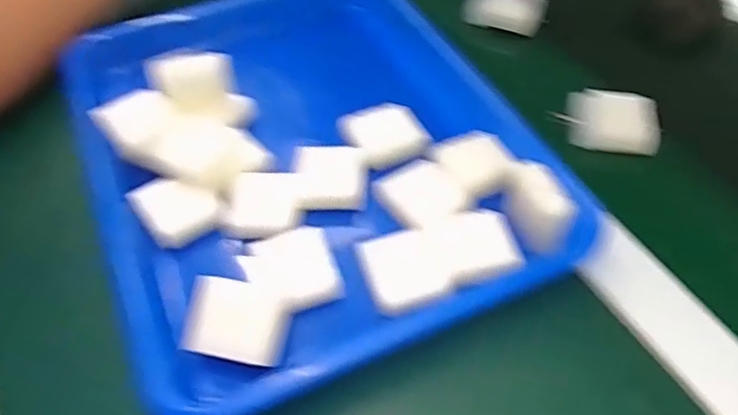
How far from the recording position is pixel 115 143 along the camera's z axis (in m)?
0.410

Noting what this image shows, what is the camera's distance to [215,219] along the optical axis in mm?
383

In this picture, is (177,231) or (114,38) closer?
(177,231)

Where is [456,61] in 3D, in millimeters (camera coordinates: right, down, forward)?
(60, -100, 446)

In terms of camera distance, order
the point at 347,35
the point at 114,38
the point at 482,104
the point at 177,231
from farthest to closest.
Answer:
1. the point at 347,35
2. the point at 114,38
3. the point at 482,104
4. the point at 177,231

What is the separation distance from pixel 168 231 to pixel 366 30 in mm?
238

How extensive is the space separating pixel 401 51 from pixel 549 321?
0.242 metres

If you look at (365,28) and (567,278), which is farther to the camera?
(365,28)

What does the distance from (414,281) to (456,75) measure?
0.540ft

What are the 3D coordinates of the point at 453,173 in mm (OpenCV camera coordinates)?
(51, -20, 391)

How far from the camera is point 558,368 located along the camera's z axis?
12.97 inches

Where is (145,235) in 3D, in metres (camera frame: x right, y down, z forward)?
(-0.125, 0.016, 0.381)

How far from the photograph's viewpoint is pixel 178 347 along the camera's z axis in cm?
33.0

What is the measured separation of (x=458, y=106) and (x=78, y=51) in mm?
269

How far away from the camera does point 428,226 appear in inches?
14.44

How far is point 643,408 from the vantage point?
12.36 inches

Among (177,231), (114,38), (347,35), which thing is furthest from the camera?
(347,35)

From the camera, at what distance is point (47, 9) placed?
18.49 inches

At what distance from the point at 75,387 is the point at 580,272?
0.980ft

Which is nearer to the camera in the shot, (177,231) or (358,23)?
(177,231)

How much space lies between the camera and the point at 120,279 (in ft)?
1.139

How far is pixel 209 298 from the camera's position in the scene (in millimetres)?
330

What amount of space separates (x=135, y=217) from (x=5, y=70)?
0.162 meters
